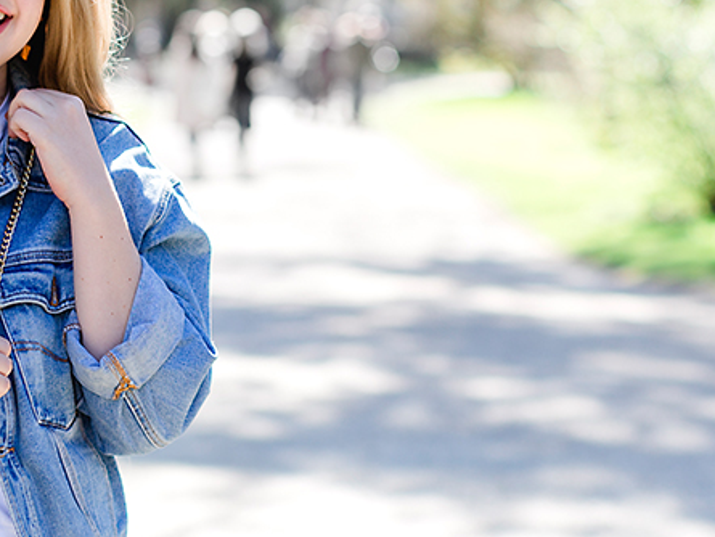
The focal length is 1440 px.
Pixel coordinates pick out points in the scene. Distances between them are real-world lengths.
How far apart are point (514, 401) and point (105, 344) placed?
200 inches

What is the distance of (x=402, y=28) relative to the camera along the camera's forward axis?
65.0 meters

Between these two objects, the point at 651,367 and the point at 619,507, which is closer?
the point at 619,507

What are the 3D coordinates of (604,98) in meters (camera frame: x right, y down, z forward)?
(2.57, -1.76, 14.86)

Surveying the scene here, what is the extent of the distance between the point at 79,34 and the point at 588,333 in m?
6.62

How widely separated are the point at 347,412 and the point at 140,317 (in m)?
4.72

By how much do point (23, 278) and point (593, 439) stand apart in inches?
179

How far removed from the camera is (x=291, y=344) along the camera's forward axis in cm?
803

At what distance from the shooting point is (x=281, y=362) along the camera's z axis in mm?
7588

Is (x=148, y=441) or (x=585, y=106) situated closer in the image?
(x=148, y=441)

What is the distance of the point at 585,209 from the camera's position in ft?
46.8

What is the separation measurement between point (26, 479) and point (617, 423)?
15.7ft

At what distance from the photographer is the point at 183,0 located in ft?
151

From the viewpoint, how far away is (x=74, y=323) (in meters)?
1.93

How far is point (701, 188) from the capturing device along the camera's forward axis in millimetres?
13453

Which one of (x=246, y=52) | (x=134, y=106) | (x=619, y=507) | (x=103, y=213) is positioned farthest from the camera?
(x=246, y=52)

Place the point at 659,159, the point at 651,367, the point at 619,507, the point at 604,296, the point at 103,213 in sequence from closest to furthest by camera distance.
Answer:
the point at 103,213, the point at 619,507, the point at 651,367, the point at 604,296, the point at 659,159

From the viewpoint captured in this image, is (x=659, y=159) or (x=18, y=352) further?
(x=659, y=159)

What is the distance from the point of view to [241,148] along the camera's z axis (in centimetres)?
1712

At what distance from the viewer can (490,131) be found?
24.5 meters

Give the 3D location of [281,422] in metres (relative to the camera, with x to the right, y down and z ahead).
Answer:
(-0.33, 0.67, 6.37)

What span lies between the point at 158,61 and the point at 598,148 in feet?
64.4

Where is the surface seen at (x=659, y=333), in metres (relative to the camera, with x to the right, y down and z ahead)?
(1.76, 0.38, 8.45)
